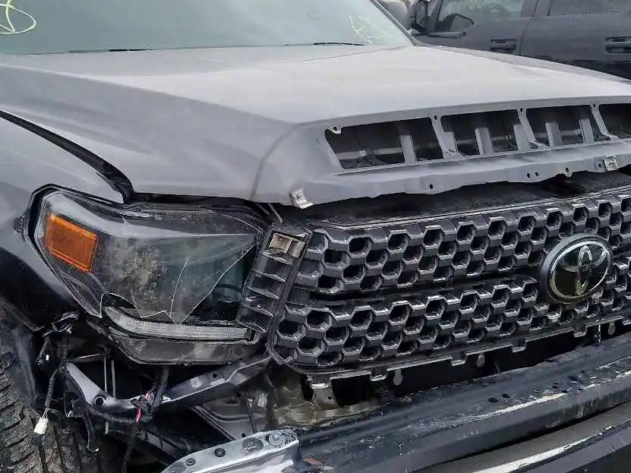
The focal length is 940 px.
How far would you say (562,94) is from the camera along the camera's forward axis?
2254 mm

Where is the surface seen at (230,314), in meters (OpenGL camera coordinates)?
(-0.17, -0.15, -1.85)

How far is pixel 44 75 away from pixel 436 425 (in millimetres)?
1231

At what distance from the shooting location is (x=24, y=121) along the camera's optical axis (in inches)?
85.0

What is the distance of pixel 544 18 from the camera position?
7.22 m

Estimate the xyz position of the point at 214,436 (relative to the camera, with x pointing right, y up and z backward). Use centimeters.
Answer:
(-21, -41, -191)

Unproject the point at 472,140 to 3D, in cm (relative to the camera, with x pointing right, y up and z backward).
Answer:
(33, 20, -207)

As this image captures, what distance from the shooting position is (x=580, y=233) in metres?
2.14

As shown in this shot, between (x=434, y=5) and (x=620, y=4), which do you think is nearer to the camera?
(x=620, y=4)

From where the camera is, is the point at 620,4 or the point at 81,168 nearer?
the point at 81,168

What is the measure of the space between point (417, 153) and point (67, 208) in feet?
2.39

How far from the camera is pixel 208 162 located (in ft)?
6.04

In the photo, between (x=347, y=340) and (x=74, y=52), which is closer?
(x=347, y=340)

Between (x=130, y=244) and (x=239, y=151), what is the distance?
278 millimetres

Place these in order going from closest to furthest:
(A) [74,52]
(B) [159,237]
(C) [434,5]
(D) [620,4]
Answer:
(B) [159,237]
(A) [74,52]
(D) [620,4]
(C) [434,5]

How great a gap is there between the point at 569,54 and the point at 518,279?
5282mm

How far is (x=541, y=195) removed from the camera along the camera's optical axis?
2.12 metres

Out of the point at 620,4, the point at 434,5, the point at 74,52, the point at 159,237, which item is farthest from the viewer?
the point at 434,5

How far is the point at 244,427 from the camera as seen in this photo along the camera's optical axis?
1.91m

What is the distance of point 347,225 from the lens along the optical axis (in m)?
1.82

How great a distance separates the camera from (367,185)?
71.7 inches

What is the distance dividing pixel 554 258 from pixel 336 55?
1074 millimetres

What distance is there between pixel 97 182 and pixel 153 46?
3.28ft
